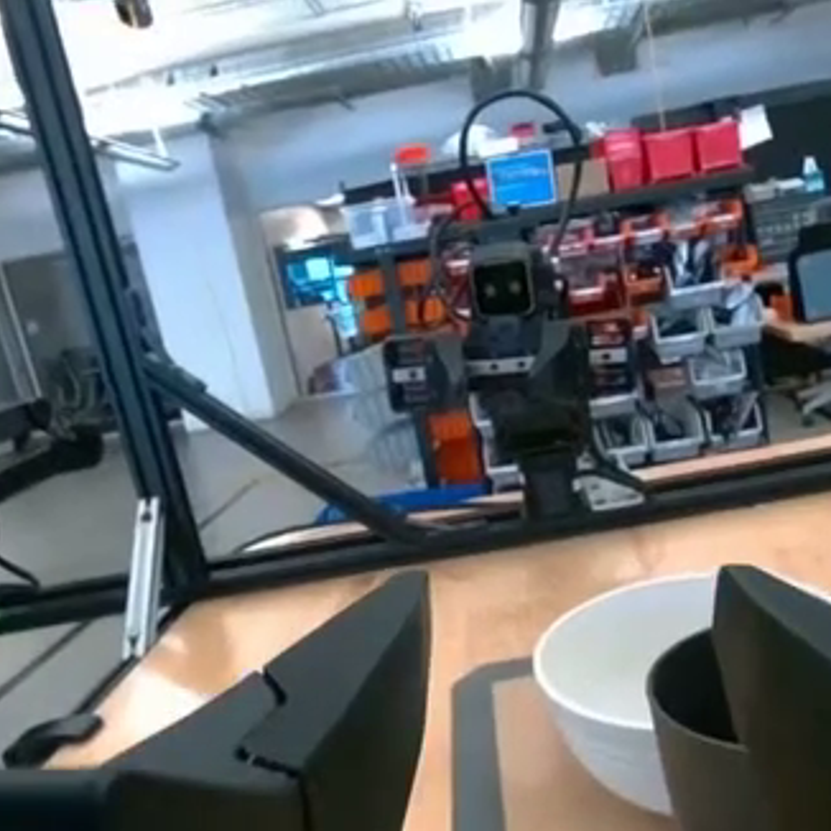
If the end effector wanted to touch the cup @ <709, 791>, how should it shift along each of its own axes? right: 4.8 cm, then down: 10.4 cm, then forward: 7.8 cm
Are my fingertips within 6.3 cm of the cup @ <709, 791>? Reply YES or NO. NO
